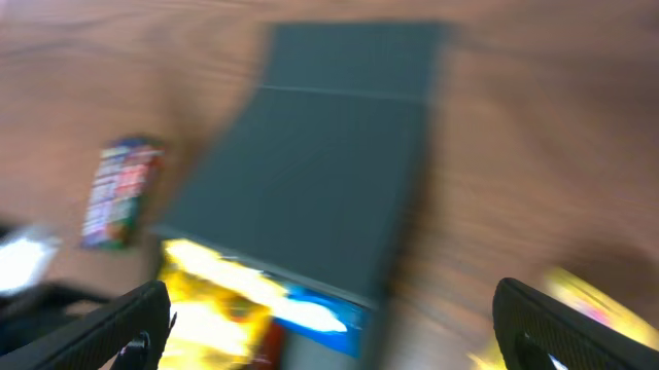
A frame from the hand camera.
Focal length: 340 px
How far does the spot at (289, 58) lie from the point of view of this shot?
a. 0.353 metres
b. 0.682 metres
a. 0.353 metres
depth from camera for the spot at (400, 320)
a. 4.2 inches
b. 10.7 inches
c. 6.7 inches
b. 10.7 inches
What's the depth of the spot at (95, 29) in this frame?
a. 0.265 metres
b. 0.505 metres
b. 0.505 metres
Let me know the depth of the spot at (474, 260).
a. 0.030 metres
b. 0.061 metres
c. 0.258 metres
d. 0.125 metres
c. 0.258 metres
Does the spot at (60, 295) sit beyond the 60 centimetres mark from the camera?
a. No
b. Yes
a. No
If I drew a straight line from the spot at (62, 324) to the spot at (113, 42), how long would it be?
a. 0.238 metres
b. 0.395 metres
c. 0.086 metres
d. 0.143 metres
b. 0.395 metres
